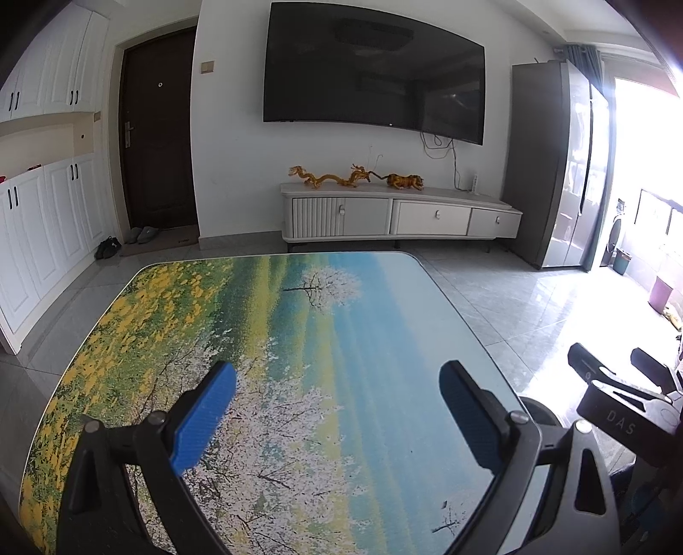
<question>the table seen at (299, 341) vs the dark door seen at (158, 127), which is further away
A: the table
B: the dark door</question>
<answer>B</answer>
<question>So how far away from us is pixel (330, 94) in this picture?
A: 125 centimeters
B: 87 centimeters
C: 178 centimeters</question>
<answer>A</answer>
<question>How far does pixel (214, 195) lie from the point of view of this shot?
A: 71 centimeters
B: 149 centimeters</question>
<answer>B</answer>
